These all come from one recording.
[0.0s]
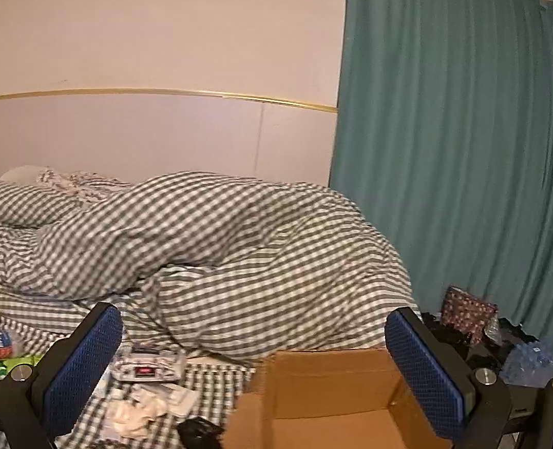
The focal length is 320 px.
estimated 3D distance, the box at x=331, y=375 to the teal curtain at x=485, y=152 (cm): 170
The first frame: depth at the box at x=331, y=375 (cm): 43
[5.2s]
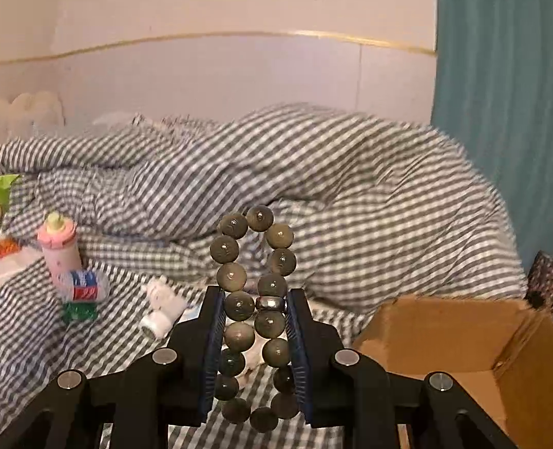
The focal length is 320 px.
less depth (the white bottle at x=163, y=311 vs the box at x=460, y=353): box
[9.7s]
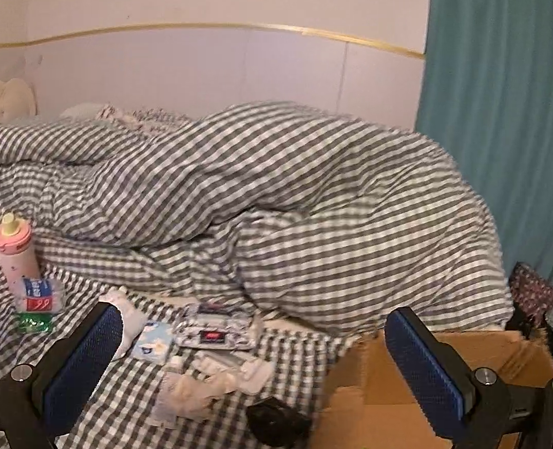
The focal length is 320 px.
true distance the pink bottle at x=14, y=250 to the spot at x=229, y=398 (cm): 44
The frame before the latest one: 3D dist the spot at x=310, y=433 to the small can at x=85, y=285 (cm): 45
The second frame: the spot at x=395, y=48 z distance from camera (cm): 111
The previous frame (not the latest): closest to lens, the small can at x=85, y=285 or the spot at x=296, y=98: small can at x=85, y=285
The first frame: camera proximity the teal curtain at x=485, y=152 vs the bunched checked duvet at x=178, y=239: bunched checked duvet
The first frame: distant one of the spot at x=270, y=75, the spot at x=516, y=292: spot at x=516, y=292
